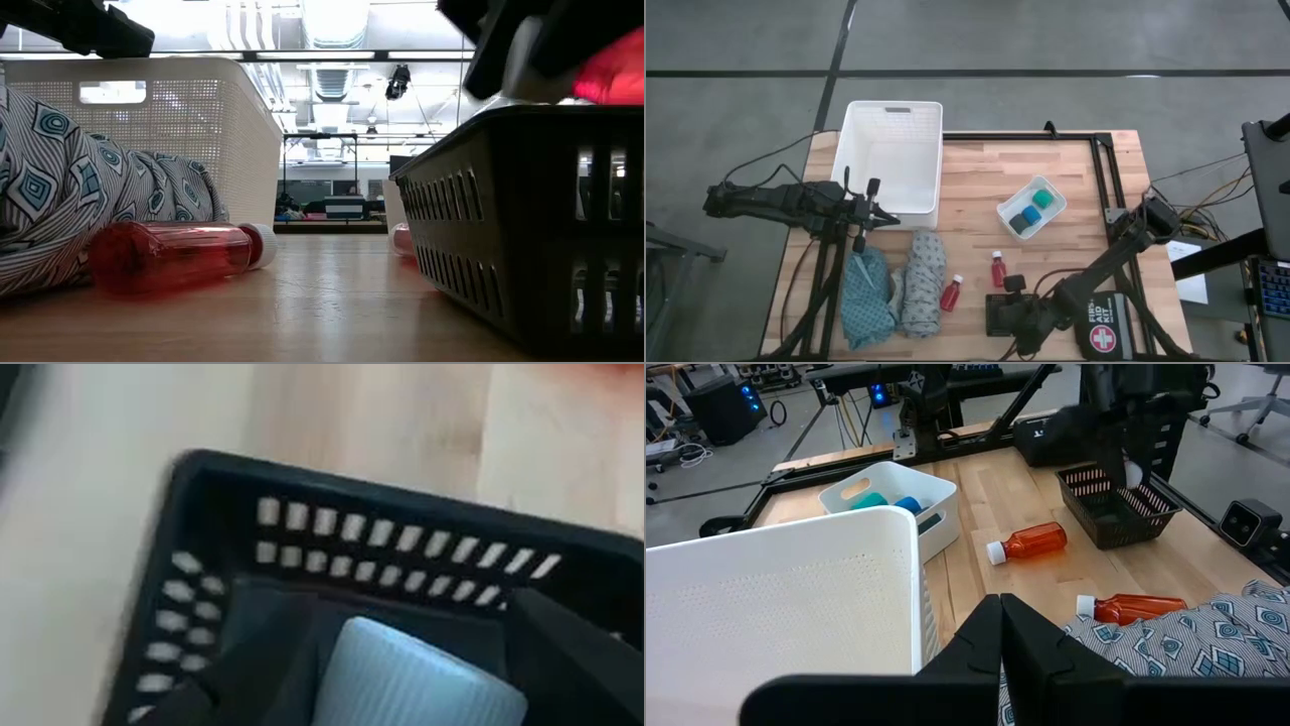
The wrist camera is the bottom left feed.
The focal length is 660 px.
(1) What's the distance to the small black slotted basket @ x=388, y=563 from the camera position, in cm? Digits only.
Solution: 17.5
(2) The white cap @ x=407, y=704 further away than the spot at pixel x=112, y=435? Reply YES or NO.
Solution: NO
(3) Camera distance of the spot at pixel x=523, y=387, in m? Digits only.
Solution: 0.217
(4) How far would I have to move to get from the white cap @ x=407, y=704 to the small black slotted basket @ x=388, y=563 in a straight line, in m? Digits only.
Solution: 0.083
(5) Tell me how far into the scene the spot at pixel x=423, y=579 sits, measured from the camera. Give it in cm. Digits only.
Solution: 17.8
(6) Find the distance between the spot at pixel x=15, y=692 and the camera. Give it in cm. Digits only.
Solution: 18.9
